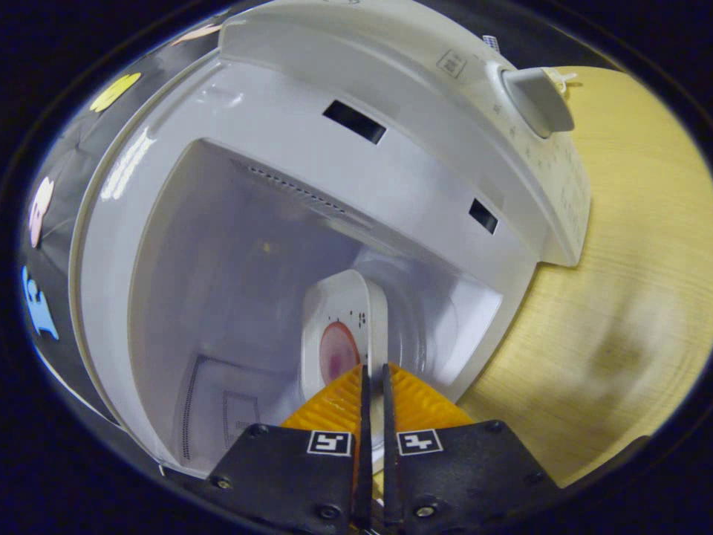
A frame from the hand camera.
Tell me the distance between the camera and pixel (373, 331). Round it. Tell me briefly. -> Pixel (373, 331) sits 6 inches from the camera.
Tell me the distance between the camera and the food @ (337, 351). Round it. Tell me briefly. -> The food @ (337, 351) sits 7 inches from the camera.
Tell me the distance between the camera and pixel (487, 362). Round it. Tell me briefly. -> Pixel (487, 362) sits 6 inches from the camera.
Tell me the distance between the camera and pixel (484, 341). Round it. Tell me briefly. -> Pixel (484, 341) sits 5 inches from the camera.
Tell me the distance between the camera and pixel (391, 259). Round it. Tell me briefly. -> Pixel (391, 259) sits 10 inches from the camera.
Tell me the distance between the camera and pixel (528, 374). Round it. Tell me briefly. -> Pixel (528, 374) sits 4 inches from the camera.
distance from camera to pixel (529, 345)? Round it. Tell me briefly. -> From the lens, pixel (529, 345) is about 5 inches away.
